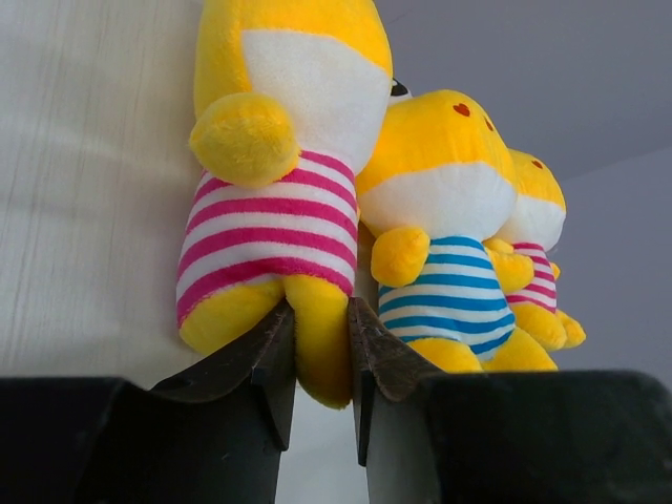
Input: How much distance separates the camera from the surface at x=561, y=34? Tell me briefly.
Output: In this image, the depth of the surface at x=561, y=34 is roughly 45.4 centimeters.
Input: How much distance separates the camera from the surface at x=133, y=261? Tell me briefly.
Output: In this image, the depth of the surface at x=133, y=261 is roughly 15.6 centimeters.
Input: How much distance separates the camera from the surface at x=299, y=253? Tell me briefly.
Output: In this image, the depth of the surface at x=299, y=253 is roughly 13.5 centimeters.
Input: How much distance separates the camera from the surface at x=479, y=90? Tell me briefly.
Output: In this image, the depth of the surface at x=479, y=90 is roughly 54.6 centimeters.
